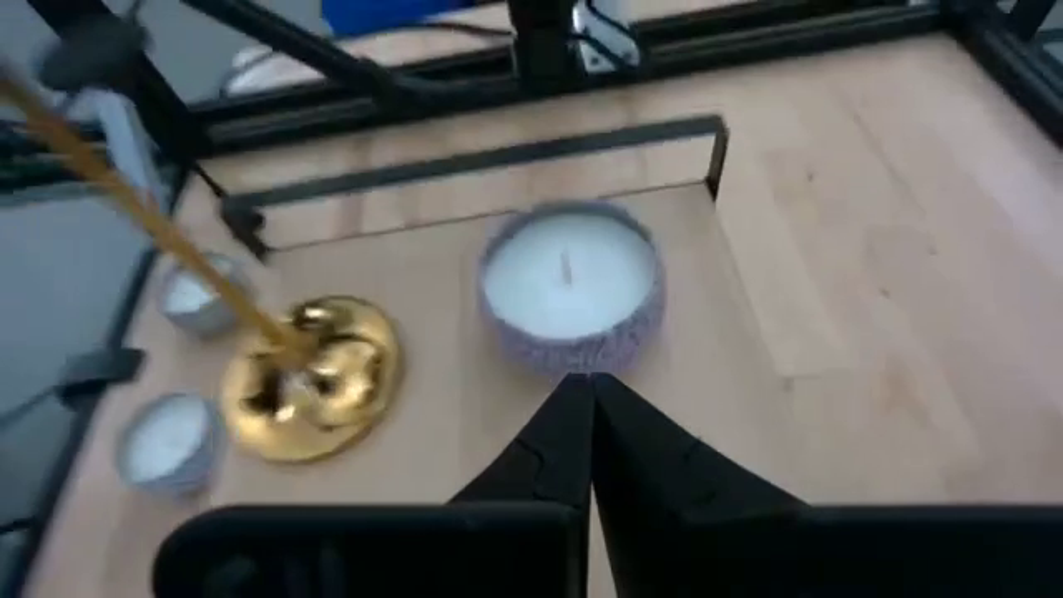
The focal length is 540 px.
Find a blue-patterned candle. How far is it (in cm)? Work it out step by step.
Position in the image: (570, 266)
Edge pixels: (480, 288), (663, 288)
Span in pixels = 663 - 480 = 183 px
Physical span ≈ 5.9 cm
Distance = focal length * physical span / span in pixels = 540 * 5.9 / 183 = 17.4 cm
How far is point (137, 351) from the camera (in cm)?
40.6
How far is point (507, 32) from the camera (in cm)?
57.1
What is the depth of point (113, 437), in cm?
37.0
